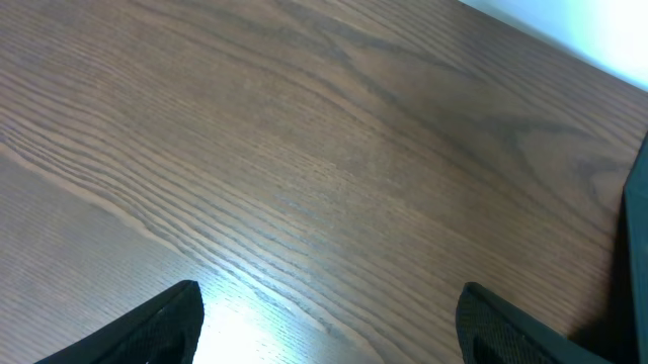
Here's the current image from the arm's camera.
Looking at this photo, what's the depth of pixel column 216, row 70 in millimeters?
333 millimeters
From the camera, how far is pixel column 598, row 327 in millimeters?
307 millimeters
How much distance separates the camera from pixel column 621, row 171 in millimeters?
319 millimeters
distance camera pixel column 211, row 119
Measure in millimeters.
329 millimeters
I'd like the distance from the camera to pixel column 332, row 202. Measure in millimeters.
320 millimeters
